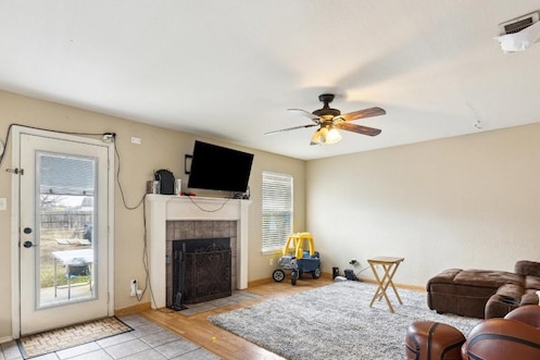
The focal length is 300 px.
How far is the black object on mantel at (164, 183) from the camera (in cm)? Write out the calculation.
Opposite edges: (164, 169), (164, 194)
Actual size ≈ 35.6 cm
Size in pixels = 194 − 169 = 25 px
Distance from the camera = focal length × actual size / size in pixels = 300 × 35.6 / 25 = 427.2 cm
